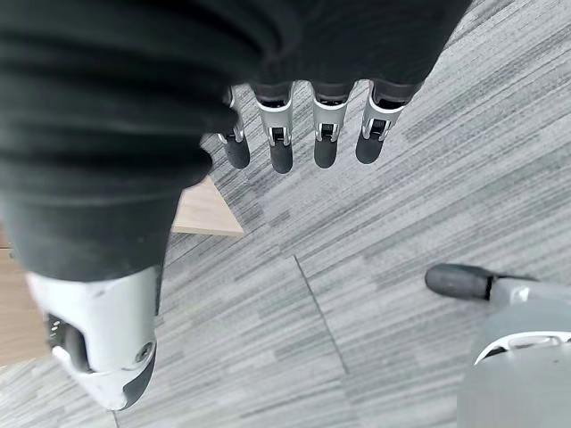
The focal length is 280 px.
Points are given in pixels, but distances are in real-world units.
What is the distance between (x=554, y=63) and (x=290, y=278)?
66.3 cm

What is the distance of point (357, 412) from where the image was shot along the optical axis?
0.631 metres

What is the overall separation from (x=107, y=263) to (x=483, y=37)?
2.478 feet

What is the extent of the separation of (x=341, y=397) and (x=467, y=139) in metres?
0.611

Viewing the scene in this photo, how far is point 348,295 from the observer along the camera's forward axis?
64.9 cm

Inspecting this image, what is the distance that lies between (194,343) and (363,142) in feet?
2.840

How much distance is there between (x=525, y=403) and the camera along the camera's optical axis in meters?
0.220

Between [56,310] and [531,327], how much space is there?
0.363m

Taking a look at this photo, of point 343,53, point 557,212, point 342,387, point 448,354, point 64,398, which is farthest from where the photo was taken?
point 64,398

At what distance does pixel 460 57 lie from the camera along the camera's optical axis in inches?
22.04

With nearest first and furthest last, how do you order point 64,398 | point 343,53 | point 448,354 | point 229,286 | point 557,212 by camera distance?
point 343,53
point 557,212
point 448,354
point 229,286
point 64,398

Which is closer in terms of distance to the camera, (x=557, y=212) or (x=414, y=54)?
(x=414, y=54)

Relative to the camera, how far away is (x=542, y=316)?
274mm

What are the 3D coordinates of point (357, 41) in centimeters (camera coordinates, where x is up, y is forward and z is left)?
(4.4, 6.7, -2.0)

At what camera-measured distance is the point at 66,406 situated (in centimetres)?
119.1

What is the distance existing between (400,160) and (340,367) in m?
0.485

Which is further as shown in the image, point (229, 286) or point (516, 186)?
point (229, 286)

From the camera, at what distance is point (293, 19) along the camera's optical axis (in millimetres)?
61

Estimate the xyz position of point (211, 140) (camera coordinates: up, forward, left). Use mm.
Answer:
(267, 862, 181)

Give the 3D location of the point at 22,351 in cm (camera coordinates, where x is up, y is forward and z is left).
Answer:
(-45.2, 102.7, 90.6)

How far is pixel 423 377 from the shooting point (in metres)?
0.573

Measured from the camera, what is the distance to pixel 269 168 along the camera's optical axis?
2.489 feet
